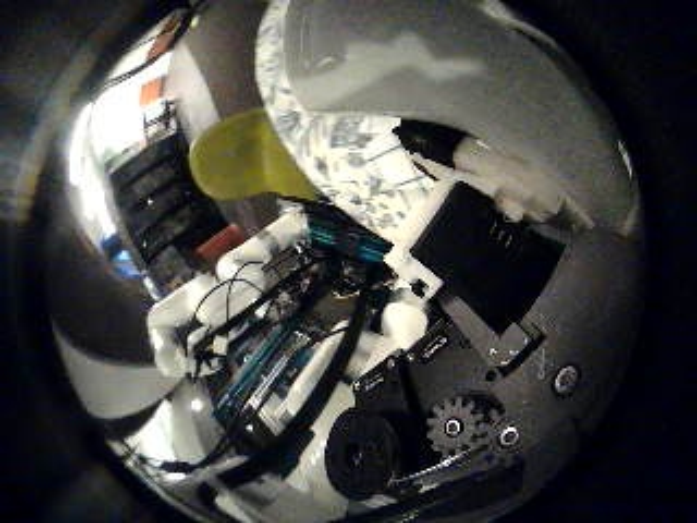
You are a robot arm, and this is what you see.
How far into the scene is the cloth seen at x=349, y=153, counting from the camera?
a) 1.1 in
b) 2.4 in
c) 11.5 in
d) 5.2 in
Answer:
c
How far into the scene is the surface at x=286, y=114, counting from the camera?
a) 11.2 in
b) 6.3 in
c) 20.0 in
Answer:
a
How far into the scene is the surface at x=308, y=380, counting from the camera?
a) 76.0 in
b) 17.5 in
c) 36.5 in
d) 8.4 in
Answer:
d
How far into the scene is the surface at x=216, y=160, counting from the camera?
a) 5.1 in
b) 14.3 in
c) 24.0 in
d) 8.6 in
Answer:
c
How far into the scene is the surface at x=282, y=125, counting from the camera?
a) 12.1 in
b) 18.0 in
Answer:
a
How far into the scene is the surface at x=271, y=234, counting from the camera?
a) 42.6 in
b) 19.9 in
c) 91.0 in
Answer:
b
